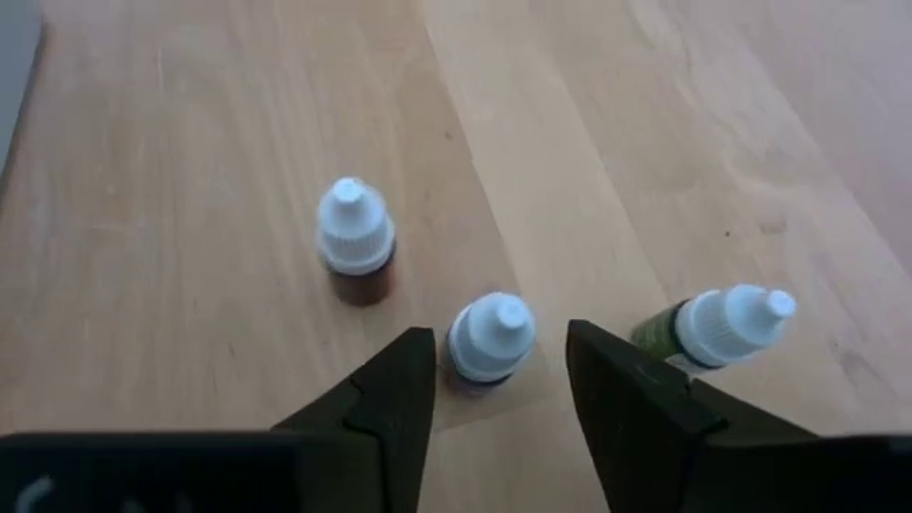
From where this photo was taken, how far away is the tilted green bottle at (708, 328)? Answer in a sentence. The depth is 10.5 cm.
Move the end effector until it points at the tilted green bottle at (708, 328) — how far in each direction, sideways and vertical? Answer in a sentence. You'd go 4.7 cm to the right and 0.4 cm up.
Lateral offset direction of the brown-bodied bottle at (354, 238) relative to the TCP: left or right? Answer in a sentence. For the brown-bodied bottle at (354, 238), it's left.
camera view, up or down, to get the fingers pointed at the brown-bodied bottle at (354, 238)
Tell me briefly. Should be up.
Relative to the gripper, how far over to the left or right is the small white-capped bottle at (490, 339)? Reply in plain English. Roughly 0.3 cm to the left for the small white-capped bottle at (490, 339).
